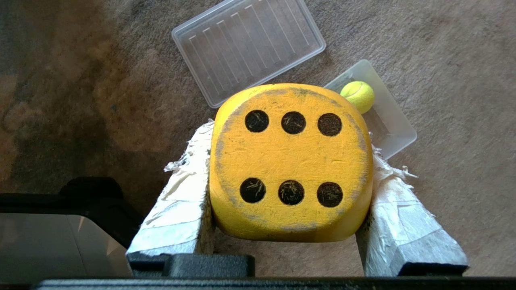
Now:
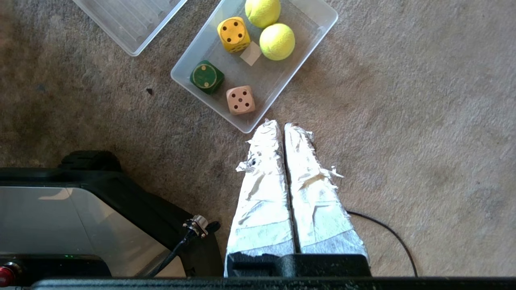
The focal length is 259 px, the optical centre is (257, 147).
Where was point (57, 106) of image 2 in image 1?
[121, 128]
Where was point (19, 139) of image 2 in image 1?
[73, 147]
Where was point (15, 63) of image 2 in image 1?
[99, 78]
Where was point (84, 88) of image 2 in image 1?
[153, 120]
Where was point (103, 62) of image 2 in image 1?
[180, 102]
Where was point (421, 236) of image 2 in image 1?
out of view
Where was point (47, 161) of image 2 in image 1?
[91, 176]
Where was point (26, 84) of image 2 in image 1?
[100, 100]
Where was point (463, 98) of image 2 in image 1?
[504, 235]
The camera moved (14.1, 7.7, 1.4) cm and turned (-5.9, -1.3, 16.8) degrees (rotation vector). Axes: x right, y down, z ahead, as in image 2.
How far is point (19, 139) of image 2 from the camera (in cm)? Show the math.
Same point in image 1: (73, 147)
Lens distortion: small
Without the rotation = (73, 147) rotated by (5.9, 1.3, -16.8) degrees = (86, 172)
Parallax in x = 86 - 19 = 67 px
Pixels from centre = 86 - 257 = -171 px
Depth = (focal length * move right - pixels from centre * move ahead) / parallax = (259 * 14.1 - (-171) * 1.4) / 67 = (3651.9 - (-239.4)) / 67 = 3891.3 / 67 = 58.1 cm
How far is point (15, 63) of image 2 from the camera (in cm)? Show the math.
Same point in image 1: (99, 78)
Lens distortion: small
Without the rotation = (99, 78) rotated by (5.9, 1.3, -16.8) degrees = (86, 99)
Parallax in x = 86 - 15 = 71 px
Pixels from centre = 86 - 257 = -171 px
Depth = (focal length * move right - pixels from centre * move ahead) / parallax = (259 * 14.1 - (-171) * 1.4) / 71 = (3651.9 - (-239.4)) / 71 = 3891.3 / 71 = 54.8 cm
